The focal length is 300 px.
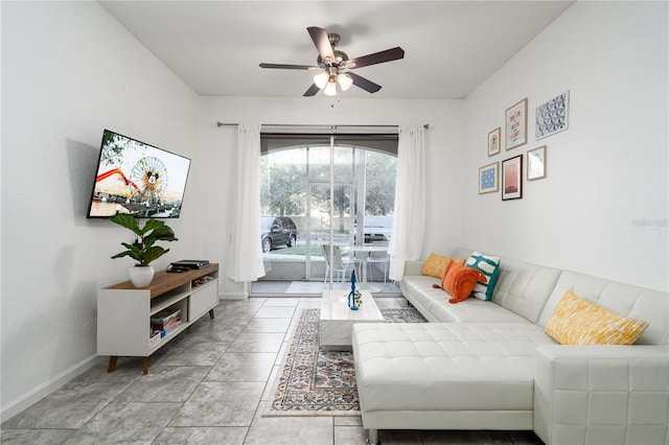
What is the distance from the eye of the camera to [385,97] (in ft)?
14.1

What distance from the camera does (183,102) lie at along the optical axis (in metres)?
3.84

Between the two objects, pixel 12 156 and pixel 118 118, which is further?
pixel 118 118

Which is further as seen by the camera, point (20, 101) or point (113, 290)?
point (113, 290)

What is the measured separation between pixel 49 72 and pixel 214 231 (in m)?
2.57

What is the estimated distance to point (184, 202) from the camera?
395cm

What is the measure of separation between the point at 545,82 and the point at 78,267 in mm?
4122

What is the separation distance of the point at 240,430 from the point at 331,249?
2.93 metres

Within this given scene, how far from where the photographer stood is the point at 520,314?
2543 millimetres

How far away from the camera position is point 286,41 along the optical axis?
2898mm

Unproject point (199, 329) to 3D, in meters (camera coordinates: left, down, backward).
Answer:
(1.44, 1.14, -3.22)

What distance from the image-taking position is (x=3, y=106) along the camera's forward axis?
1.74 metres

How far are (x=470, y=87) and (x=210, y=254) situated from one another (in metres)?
4.20

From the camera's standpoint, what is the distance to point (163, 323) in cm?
252

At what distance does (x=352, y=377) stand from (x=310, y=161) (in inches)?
121

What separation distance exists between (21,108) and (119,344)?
1668 mm

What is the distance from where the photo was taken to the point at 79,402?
1.94m

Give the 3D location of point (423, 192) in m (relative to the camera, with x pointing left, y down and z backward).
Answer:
(-1.27, -0.42, -4.29)

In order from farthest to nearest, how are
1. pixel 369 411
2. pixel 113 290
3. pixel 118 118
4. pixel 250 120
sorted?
pixel 250 120 → pixel 118 118 → pixel 113 290 → pixel 369 411

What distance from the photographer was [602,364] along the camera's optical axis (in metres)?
1.38

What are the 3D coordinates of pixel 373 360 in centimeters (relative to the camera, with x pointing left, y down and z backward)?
(-22, 76, -166)

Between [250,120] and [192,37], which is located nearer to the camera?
[192,37]

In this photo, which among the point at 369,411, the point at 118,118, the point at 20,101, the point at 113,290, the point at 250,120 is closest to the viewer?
the point at 369,411
